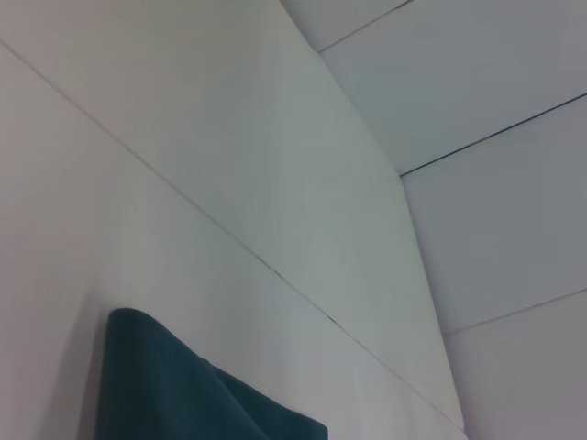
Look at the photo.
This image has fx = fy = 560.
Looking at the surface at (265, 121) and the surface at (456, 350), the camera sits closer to the surface at (265, 121).
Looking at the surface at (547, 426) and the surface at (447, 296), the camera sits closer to the surface at (547, 426).
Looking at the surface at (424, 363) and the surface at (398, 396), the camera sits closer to the surface at (398, 396).
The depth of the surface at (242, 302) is 0.442 metres.
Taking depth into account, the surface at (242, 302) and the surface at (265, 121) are 0.277 metres apart.
